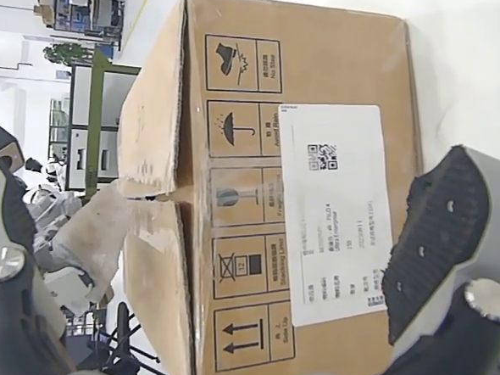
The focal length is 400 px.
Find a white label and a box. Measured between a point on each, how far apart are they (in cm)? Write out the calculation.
White label: pixel (339, 239), depth ~ 24.6 cm
Box: pixel (271, 153), depth ~ 23.4 cm
Difference in the image plane ~ 6.9 cm
Depth difference = 24.6 - 23.4 = 1.2 cm
Distance = sqrt(difference in the image plane**2 + depth difference**2) = sqrt(6.9**2 + 1.2**2) = 7.0 cm
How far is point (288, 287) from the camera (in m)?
0.235
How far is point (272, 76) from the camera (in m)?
0.237
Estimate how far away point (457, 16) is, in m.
0.244
